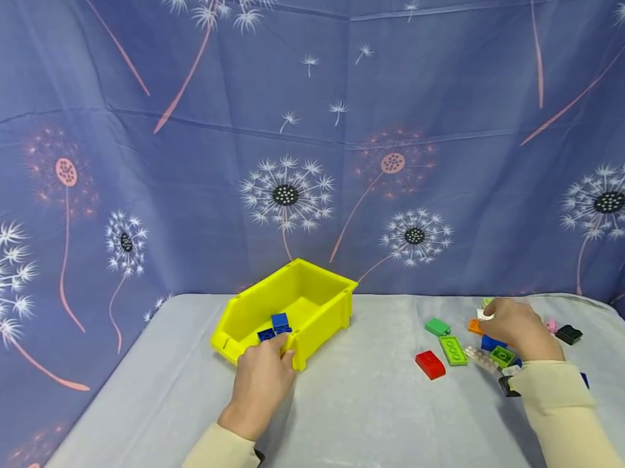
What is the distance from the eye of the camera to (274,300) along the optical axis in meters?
0.71

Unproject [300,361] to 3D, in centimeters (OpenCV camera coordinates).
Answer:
(-2.1, 24.7, 57.7)

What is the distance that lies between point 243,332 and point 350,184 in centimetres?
37.4

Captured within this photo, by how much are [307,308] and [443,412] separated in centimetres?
33.2

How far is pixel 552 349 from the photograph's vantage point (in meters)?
0.43

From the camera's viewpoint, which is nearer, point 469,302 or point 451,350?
point 451,350

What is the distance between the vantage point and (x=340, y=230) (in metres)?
0.69

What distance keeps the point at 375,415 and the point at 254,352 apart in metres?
0.23

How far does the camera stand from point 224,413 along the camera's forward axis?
0.41 meters

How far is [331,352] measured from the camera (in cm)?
62.9

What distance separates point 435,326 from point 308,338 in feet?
0.90

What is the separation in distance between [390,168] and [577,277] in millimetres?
537

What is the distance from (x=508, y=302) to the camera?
51.2 cm

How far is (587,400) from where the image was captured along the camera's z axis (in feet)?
1.25

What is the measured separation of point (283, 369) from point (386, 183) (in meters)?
0.39

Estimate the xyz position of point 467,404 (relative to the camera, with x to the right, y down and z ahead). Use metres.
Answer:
(0.251, 0.306, 0.517)

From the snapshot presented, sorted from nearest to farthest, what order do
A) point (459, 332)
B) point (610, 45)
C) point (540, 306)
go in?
point (610, 45) → point (459, 332) → point (540, 306)

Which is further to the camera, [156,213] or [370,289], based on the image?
[370,289]

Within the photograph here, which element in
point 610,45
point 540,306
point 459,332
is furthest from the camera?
point 540,306

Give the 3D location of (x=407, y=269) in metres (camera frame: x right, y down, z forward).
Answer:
(0.213, 0.089, 0.733)

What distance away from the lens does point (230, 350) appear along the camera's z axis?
603mm

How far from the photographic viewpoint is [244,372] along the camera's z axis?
0.45m

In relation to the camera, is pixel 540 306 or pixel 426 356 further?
pixel 540 306
